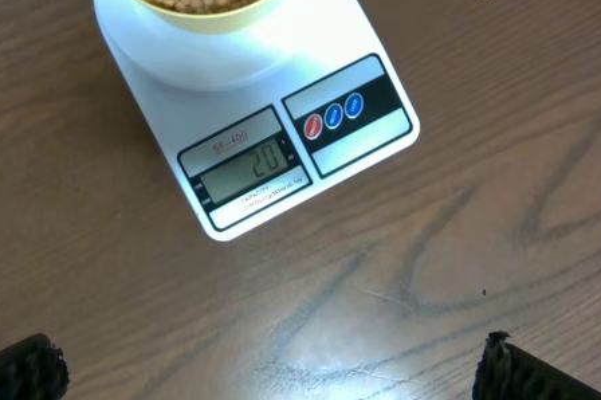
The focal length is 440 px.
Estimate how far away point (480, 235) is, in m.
0.286
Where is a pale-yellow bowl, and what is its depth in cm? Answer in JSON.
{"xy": [222, 23], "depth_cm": 22.3}
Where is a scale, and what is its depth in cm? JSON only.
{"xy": [272, 100], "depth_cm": 26.8}
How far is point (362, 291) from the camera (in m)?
0.283
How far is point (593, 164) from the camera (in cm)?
28.9
